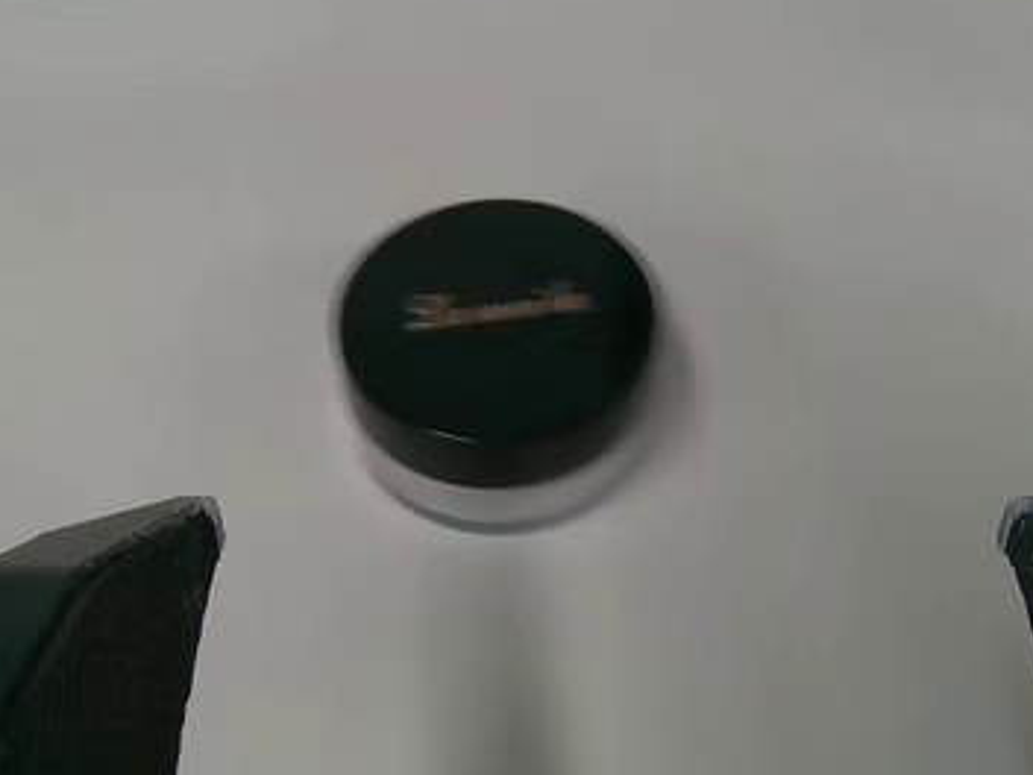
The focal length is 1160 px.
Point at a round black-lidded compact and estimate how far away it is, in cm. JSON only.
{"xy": [497, 324], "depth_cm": 18.6}
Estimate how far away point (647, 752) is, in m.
0.16
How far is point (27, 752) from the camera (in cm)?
6.4
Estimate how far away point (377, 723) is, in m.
0.17
